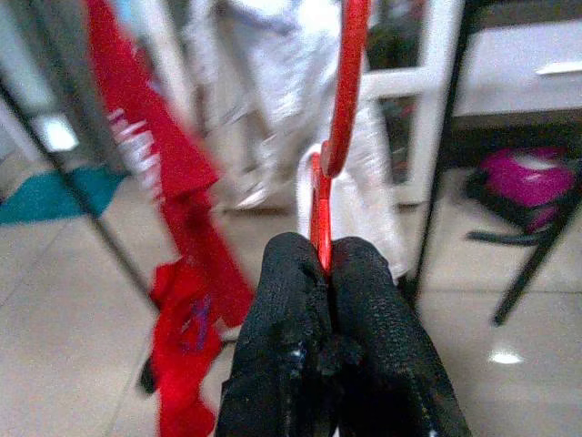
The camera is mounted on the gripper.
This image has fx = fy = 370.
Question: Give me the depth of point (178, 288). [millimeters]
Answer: 933 mm

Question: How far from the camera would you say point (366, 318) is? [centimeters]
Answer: 6.3 cm

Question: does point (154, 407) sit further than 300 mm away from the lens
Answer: yes

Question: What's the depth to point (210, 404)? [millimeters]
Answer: 779 mm

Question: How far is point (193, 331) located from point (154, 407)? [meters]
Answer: 0.172 m

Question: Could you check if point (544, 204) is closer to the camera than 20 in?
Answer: no

